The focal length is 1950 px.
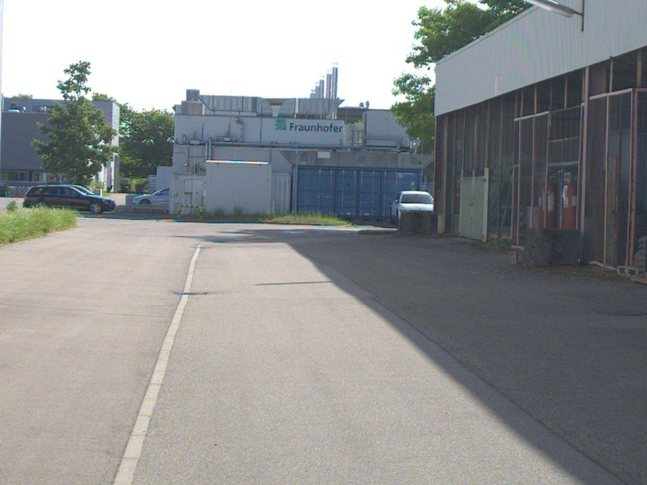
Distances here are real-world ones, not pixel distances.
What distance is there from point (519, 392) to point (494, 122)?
42.3m

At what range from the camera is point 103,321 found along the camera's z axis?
71.1 ft

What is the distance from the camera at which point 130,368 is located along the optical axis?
16.3 m

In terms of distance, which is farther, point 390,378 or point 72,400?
point 390,378

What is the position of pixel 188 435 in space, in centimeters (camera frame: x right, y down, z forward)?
(-85, 121, 1226)

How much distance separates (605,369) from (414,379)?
6.09ft

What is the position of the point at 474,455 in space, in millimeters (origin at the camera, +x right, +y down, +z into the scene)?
(859, 1210, 11182)

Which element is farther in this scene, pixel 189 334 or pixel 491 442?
pixel 189 334

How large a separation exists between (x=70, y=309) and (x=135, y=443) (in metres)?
11.6

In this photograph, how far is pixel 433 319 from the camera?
22269mm

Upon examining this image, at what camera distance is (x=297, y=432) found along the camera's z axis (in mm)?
12309

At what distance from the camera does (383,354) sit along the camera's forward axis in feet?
57.8

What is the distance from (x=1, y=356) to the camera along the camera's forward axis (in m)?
16.5

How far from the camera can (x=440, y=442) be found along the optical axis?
11869 mm

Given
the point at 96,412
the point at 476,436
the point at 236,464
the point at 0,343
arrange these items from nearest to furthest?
1. the point at 236,464
2. the point at 476,436
3. the point at 96,412
4. the point at 0,343

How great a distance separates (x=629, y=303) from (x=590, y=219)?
58.1ft

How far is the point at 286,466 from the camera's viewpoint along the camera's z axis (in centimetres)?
1084

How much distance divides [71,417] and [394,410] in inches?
89.4

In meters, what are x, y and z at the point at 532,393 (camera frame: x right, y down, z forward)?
(1.56, 1.11, 14.63)

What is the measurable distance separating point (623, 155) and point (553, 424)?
23766 millimetres

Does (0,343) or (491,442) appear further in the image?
(0,343)

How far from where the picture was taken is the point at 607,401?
14092 millimetres

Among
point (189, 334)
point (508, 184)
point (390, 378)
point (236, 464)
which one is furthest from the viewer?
point (508, 184)
